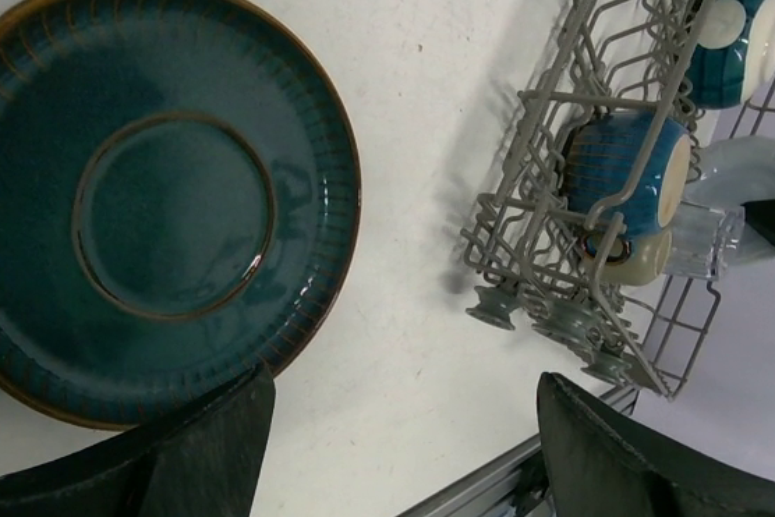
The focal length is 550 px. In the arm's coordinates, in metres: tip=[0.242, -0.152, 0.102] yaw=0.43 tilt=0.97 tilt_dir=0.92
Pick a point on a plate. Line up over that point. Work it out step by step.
Plate: pixel (172, 169)
Going straight down, the gripper lands at: (219, 292)
Gap right in the image ≈ -0.009 m
Gap up in the image ≈ 0.047 m
Image right, in the arm's axes = (cos(yaw), sin(yaw)) = (cos(0.43), sin(0.43)) = (0.909, 0.417)
Image up, in the arm's axes = (-sin(yaw), cos(yaw)) = (-0.417, 0.909)
Move = gap right × image right + gap up × image up = -0.009 × (0.909, 0.417) + 0.047 × (-0.417, 0.909) = (-0.028, 0.039) m
Goal = tip + move = (0.242, -0.152) + (-0.028, 0.039) = (0.214, -0.113) m
Length of the move = √((-0.028)² + 0.039²) = 0.048 m
Lined up to begin with (within 0.02 m)? 0.048 ≥ 0.02, so no
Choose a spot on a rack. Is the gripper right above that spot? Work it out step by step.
Rack: pixel (605, 67)
Going straight down, the gripper lands at: (219, 292)
Gap right in the image ≈ 0.325 m
Gap up in the image ≈ 0.063 m
Image right, in the arm's axes = (cos(yaw), sin(yaw)) = (cos(0.43), sin(0.43)) = (0.909, 0.417)
Image up, in the arm's axes = (-sin(yaw), cos(yaw)) = (-0.417, 0.909)
Move = gap right × image right + gap up × image up = 0.325 × (0.909, 0.417) + 0.063 × (-0.417, 0.909) = (0.269, 0.193) m
Goal = tip + move = (0.242, -0.152) + (0.269, 0.193) = (0.511, 0.041) m
Length of the move = √(0.269² + 0.193²) = 0.331 m
Lined up (within 0.02 m)? 0.331 ≥ 0.02, so no
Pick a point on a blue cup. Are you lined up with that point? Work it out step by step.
Blue cup: pixel (602, 152)
Going straight down, the gripper lands at: (219, 292)
Gap right in the image ≈ 0.256 m
Gap up in the image ≈ 0.017 m
Image right, in the arm's axes = (cos(yaw), sin(yaw)) = (cos(0.43), sin(0.43)) = (0.909, 0.417)
Image up, in the arm's axes = (-sin(yaw), cos(yaw)) = (-0.417, 0.909)
Move = gap right × image right + gap up × image up = 0.256 × (0.909, 0.417) + 0.017 × (-0.417, 0.909) = (0.226, 0.122) m
Goal = tip + move = (0.242, -0.152) + (0.226, 0.122) = (0.468, -0.030) m
Length of the move = √(0.226² + 0.122²) = 0.257 m
Lined up (within 0.02 m)? 0.257 ≥ 0.02, so no
